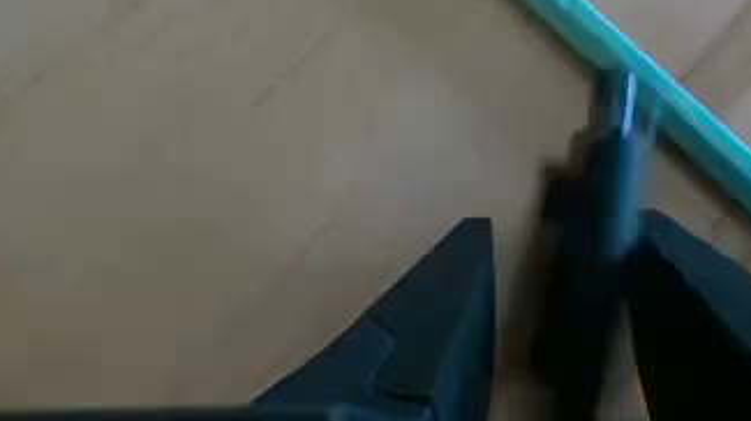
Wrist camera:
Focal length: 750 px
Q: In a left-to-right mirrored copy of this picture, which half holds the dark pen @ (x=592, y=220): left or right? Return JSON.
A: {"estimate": "left"}
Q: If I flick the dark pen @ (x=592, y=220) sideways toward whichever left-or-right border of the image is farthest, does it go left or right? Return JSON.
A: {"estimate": "left"}
